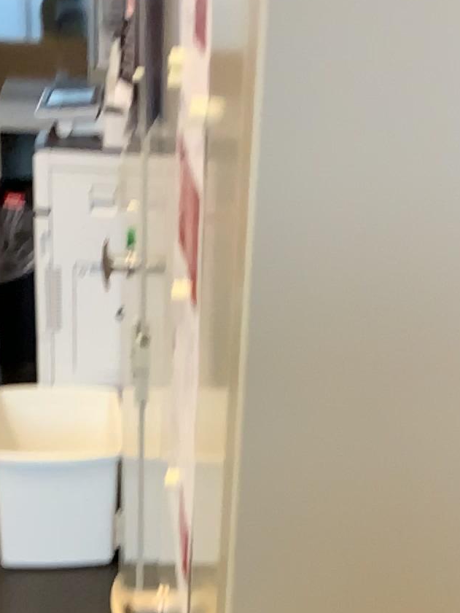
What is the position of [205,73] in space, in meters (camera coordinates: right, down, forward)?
(-0.01, -0.10, 0.52)

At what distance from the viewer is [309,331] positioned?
0.41 m

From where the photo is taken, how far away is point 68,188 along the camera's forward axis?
10.9 feet

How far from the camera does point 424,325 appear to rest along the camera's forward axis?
408 mm

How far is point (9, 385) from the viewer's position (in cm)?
360

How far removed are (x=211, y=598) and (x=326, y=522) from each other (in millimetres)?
119

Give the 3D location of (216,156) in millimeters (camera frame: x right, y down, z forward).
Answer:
(-6, -67, 530)

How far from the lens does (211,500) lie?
1.69 ft

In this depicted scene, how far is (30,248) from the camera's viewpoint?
3.89 meters

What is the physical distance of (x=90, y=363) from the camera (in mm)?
3114

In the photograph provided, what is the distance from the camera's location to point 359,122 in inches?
15.0

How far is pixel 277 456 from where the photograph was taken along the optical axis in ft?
1.38

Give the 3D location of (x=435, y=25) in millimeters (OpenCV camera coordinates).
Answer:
(65, -88, 378)
